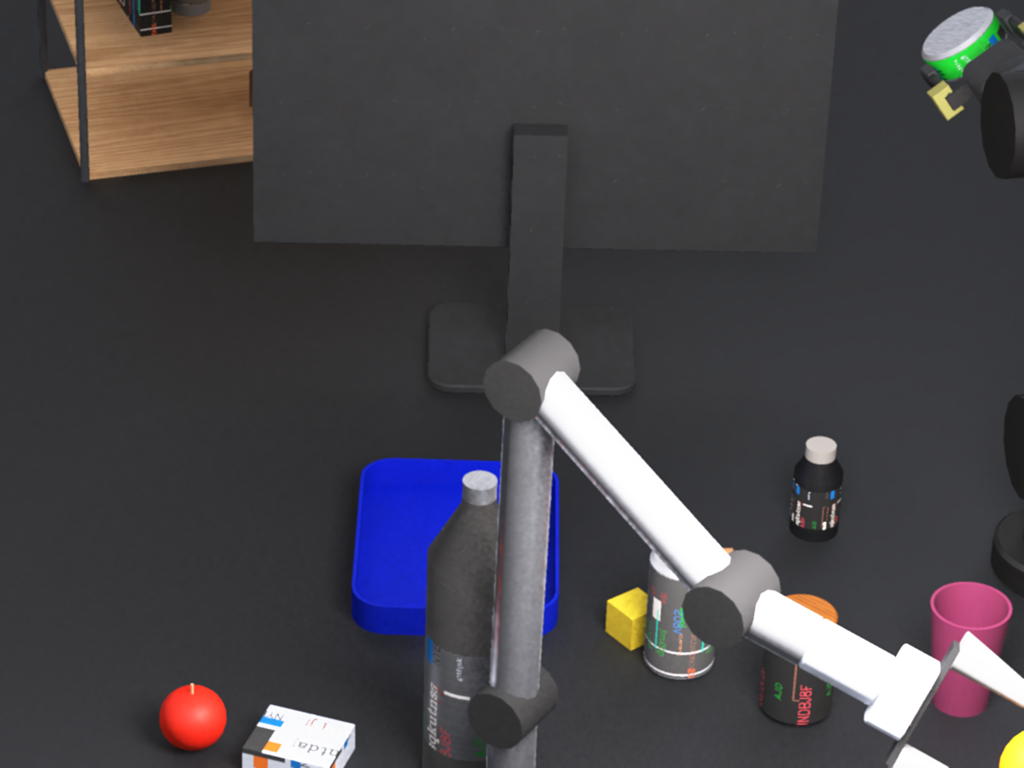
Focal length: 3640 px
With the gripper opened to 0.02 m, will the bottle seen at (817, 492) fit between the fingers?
No.
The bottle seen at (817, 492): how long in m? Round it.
About 0.1 m.
